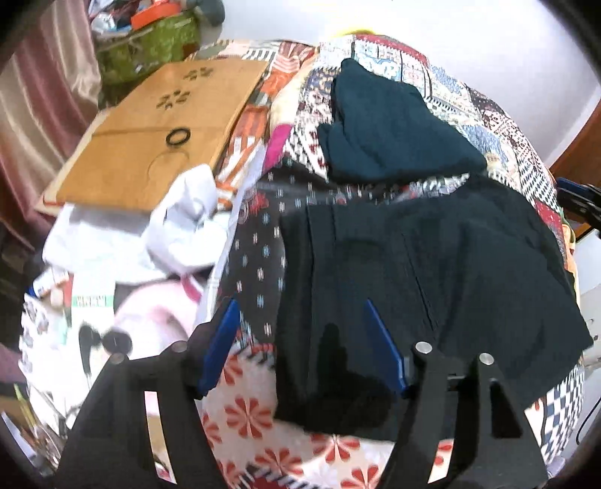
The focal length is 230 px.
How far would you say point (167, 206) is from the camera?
219 millimetres

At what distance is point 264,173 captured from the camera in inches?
9.45

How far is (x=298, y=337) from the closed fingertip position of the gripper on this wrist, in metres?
0.04

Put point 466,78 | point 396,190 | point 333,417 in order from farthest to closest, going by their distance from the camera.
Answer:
point 466,78 > point 396,190 > point 333,417

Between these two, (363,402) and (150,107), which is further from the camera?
(150,107)

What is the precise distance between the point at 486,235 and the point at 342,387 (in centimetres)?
18.6

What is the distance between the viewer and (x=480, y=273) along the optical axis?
0.15m

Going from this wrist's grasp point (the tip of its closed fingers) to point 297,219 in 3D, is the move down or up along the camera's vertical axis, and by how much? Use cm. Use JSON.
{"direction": "up", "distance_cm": 5.5}

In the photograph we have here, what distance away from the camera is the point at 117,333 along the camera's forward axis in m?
0.15

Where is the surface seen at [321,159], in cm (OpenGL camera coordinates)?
(2.5, 10.5, -27.9)

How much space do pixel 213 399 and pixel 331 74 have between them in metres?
0.59

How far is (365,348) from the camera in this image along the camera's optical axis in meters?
0.15

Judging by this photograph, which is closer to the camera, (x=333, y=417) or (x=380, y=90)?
(x=333, y=417)

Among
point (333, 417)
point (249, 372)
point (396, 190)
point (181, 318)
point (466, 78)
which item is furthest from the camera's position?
point (466, 78)

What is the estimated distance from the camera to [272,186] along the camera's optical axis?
23.7 centimetres

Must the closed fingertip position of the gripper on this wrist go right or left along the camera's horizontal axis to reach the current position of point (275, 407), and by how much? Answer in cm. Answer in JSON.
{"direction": "left", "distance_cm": 2.0}

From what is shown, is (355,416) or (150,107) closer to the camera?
(355,416)

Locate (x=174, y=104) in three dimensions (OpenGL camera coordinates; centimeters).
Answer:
(-25.3, 27.5, -34.9)

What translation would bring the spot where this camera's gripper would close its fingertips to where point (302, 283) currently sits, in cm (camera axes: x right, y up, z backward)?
(0.2, 0.3, -4.6)

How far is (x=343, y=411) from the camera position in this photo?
0.420 ft

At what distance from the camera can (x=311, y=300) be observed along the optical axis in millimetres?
168

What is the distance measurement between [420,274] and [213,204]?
25.6 centimetres

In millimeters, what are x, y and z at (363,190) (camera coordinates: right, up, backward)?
(78, 65, -276)

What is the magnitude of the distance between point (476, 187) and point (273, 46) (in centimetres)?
82.0

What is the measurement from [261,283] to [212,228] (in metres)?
0.13

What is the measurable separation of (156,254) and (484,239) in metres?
0.35

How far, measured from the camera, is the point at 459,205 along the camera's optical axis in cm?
20.1
